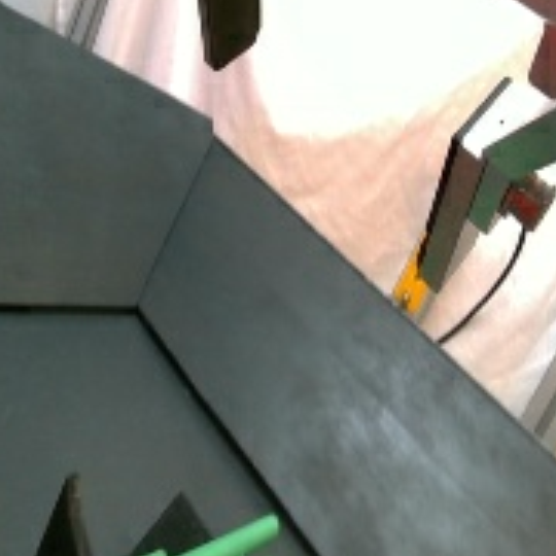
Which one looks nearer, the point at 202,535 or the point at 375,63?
the point at 202,535

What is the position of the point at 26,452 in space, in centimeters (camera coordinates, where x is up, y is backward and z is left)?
(-8.7, -33.2, 16.8)

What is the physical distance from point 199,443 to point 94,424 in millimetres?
96

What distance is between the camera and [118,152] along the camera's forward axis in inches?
20.70

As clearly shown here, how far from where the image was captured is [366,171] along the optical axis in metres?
0.641

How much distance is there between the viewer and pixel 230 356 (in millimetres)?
500

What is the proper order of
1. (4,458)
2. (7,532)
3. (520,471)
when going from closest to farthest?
(7,532) < (4,458) < (520,471)

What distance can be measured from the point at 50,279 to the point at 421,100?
0.455 m

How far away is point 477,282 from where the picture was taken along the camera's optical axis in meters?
0.582

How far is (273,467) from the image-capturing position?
1.457 feet

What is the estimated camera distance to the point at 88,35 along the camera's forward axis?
0.939 metres

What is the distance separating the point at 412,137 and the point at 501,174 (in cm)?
53.9

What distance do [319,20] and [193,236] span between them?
1.037 ft

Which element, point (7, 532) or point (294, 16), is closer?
point (7, 532)

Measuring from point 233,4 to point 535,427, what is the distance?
49.3 centimetres

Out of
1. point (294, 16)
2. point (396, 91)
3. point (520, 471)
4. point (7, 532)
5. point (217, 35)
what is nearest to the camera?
point (217, 35)

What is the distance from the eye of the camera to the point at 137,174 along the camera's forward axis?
54.6 centimetres

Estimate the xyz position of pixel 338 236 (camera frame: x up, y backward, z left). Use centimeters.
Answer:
(4.4, -66.2, -8.3)

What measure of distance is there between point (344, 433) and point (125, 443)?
19.5 cm

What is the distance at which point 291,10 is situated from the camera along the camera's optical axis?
71.6 cm

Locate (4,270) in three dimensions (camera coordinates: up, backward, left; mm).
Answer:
(5, -415, 231)

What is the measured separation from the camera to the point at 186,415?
462mm

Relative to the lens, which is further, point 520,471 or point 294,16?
point 294,16
